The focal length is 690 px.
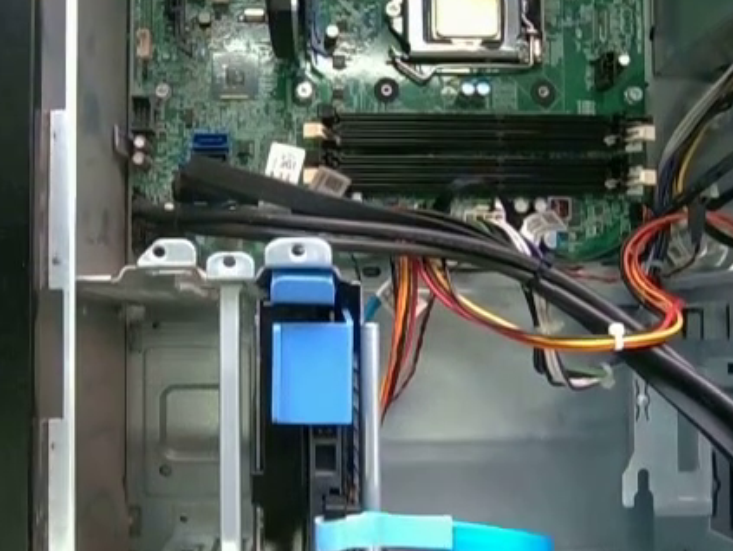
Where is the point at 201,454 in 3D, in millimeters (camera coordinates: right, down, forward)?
(-79, 86, 318)

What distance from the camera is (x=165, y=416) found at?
1.041 ft

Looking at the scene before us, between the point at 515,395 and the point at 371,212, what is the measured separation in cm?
13.8

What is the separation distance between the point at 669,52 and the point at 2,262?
0.313 m

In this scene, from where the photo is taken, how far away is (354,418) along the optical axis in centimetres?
18.3

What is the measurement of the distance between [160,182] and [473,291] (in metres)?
0.158

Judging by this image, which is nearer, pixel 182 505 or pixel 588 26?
pixel 182 505

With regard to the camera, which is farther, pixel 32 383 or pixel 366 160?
pixel 366 160

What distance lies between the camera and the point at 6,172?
0.155 m

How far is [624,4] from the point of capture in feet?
1.143

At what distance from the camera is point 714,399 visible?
0.768ft

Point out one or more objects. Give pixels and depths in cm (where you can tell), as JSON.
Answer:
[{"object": "drive cage", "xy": [168, 416], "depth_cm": 31.8}, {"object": "light-blue data cable", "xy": [444, 541]}, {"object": "disk", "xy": [309, 371], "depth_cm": 17.5}]

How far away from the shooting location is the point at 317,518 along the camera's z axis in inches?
6.47

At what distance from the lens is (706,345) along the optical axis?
0.963 ft

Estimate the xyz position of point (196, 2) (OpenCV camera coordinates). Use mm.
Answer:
(-80, -128, 324)

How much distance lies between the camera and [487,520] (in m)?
0.332

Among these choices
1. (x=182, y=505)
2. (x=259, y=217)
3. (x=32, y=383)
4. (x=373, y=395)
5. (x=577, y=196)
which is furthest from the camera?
(x=577, y=196)

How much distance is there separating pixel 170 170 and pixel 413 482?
188mm
